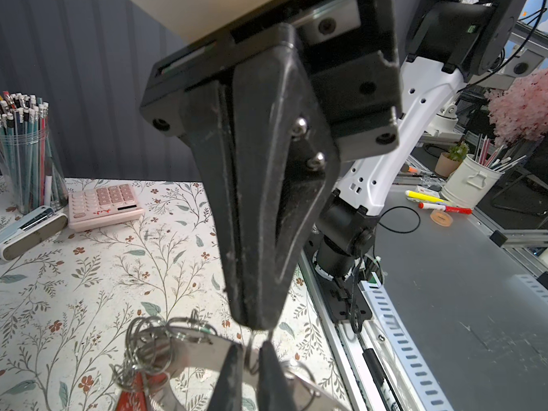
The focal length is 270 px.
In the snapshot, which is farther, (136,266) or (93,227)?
(93,227)

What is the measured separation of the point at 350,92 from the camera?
108 mm

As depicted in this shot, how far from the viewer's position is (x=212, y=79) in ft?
0.317

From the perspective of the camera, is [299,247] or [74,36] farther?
[74,36]

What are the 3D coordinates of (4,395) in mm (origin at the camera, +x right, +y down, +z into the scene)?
(-295, 195, 270)

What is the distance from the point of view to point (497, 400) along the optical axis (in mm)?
402

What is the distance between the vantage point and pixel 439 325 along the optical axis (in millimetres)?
477

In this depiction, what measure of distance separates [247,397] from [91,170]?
1.927ft

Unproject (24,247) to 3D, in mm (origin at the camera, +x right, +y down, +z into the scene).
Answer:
(-400, 63, 398)

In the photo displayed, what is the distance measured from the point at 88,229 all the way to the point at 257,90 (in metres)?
0.503

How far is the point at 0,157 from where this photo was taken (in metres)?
0.402

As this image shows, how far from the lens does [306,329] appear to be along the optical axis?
41.5 centimetres

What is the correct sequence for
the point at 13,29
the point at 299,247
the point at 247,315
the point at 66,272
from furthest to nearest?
1. the point at 13,29
2. the point at 66,272
3. the point at 299,247
4. the point at 247,315

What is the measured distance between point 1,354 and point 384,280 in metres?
0.580

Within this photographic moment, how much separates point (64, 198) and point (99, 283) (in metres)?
0.218

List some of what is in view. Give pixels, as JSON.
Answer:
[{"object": "keyring", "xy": [197, 348]}, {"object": "thin split ring", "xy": [251, 339]}]

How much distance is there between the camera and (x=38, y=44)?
0.462 m

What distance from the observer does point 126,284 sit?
0.403 meters
